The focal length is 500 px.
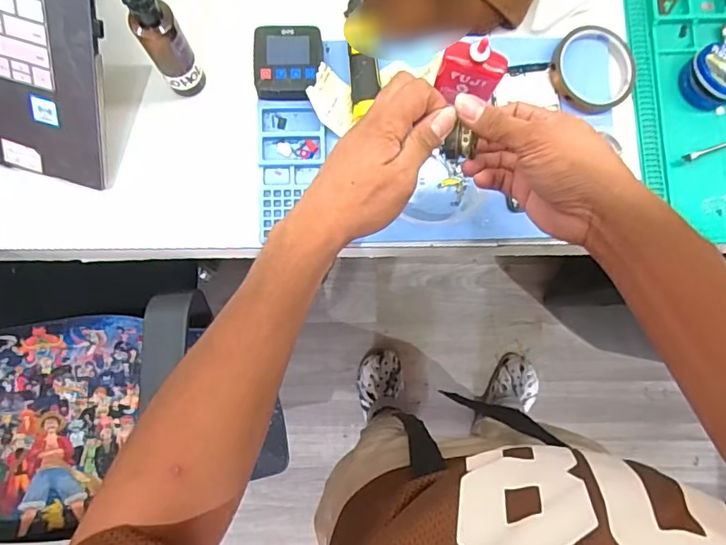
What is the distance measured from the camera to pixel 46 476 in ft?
2.412

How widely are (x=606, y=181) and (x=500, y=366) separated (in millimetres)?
1016

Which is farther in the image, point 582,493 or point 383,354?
point 383,354

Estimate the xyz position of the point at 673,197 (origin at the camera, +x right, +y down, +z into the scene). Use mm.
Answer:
(331, -80, 535)

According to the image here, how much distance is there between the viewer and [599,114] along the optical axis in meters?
0.536

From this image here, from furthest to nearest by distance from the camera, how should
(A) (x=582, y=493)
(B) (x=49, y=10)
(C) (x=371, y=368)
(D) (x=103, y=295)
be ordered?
1. (C) (x=371, y=368)
2. (D) (x=103, y=295)
3. (B) (x=49, y=10)
4. (A) (x=582, y=493)

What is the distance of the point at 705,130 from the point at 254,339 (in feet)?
1.727

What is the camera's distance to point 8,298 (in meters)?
0.774

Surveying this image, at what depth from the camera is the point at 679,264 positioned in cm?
30.4

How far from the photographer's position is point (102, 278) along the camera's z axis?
2.723 feet

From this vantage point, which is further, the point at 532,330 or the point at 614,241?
the point at 532,330

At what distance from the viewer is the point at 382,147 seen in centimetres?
36.4

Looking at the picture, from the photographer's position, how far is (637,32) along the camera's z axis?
1.784ft

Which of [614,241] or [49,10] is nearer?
[614,241]

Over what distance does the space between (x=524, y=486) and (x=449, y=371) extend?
1012 millimetres

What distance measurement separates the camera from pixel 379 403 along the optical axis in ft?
3.994

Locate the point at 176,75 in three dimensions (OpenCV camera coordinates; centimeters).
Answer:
(-17.9, -19.0, 48.2)

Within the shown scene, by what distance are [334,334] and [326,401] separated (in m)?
0.170

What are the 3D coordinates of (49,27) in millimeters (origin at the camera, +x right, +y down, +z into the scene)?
(-260, -204, 416)

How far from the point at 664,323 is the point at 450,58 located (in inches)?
10.89

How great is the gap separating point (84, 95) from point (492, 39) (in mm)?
413

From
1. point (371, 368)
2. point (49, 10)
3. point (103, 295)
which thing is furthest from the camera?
point (371, 368)

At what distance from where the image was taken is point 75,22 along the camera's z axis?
410 millimetres
